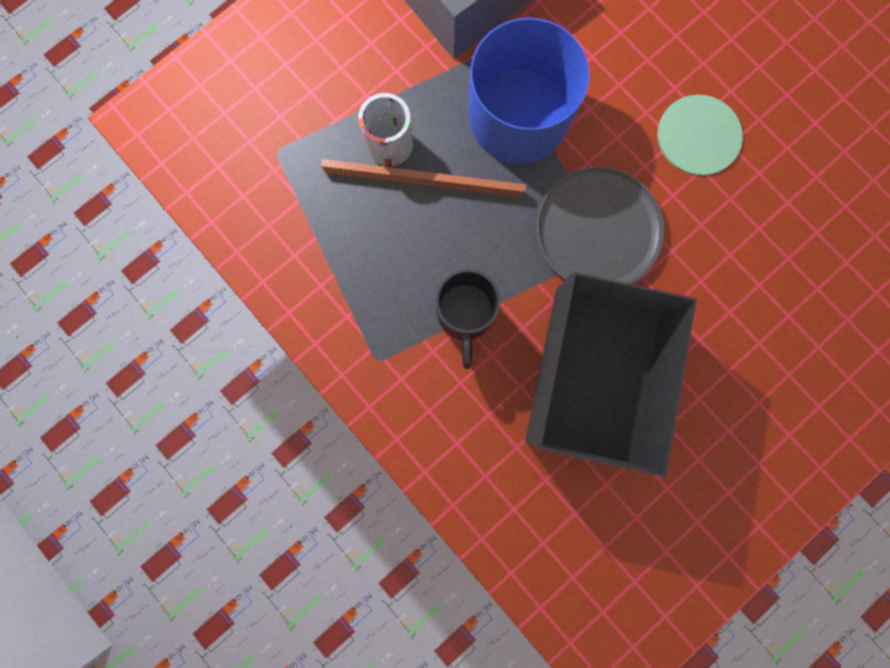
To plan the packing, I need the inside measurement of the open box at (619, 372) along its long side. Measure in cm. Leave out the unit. 18.0
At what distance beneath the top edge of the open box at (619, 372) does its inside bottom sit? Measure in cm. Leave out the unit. 9.3
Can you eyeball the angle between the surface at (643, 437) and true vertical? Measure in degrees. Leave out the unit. 1
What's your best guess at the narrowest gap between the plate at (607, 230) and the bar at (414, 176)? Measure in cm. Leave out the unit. 2.4
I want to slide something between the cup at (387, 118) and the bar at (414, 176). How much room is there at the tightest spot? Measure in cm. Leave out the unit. 0.9
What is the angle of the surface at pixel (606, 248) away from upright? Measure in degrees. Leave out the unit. 90
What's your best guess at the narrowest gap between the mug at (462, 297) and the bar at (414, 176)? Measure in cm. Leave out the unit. 11.6
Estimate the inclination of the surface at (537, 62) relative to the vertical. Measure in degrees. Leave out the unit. 3
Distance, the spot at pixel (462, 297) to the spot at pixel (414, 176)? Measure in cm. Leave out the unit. 15.7
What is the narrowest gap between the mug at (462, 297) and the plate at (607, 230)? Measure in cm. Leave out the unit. 8.0
